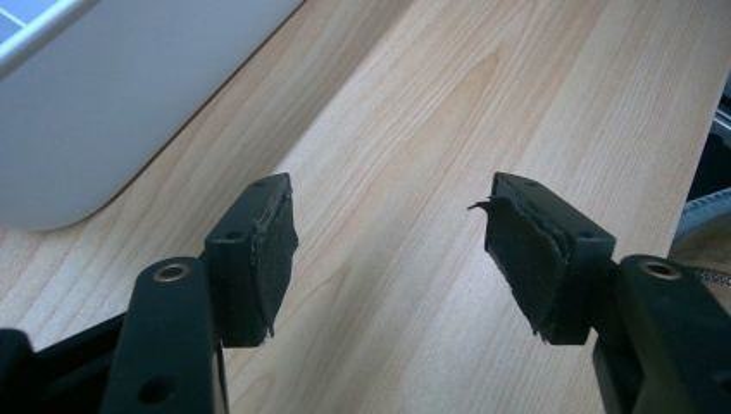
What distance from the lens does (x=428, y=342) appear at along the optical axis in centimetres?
15.2

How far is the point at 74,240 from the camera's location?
14.7 cm

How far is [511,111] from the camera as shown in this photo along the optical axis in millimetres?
192

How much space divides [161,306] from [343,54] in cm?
16.0

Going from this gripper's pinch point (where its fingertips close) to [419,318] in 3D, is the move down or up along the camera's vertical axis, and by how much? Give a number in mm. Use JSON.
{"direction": "down", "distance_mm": 38}

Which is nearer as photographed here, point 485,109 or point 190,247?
point 190,247

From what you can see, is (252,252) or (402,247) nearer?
(252,252)

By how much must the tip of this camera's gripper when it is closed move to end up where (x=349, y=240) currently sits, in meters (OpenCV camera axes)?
(-0.017, 0.007, 0.048)

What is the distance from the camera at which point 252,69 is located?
0.18m

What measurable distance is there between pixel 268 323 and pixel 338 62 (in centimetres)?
14.6

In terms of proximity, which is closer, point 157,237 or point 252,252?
point 252,252

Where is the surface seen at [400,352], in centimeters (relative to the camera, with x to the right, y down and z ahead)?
(1.4, 5.8, 15.0)

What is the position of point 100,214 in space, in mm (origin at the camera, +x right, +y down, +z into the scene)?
(-108, 3, 151)

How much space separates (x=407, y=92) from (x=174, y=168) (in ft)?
0.38

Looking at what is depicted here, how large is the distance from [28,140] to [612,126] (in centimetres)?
24.4

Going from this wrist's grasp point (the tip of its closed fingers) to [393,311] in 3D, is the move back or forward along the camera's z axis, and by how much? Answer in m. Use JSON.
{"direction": "forward", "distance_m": 0.041}

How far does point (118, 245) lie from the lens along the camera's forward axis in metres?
0.15

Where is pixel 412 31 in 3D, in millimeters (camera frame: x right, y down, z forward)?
(25, -94, 200)

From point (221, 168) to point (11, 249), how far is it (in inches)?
3.27

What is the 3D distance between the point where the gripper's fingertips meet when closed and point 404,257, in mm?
51

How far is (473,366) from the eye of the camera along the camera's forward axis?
151 mm

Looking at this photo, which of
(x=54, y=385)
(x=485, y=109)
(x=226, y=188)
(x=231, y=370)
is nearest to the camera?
(x=54, y=385)

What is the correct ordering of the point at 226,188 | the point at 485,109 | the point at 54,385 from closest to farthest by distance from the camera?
1. the point at 54,385
2. the point at 226,188
3. the point at 485,109

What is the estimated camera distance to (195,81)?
0.15 meters

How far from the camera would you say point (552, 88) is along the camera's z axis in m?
0.20

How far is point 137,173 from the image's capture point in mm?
155

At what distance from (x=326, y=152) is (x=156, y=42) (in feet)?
0.25
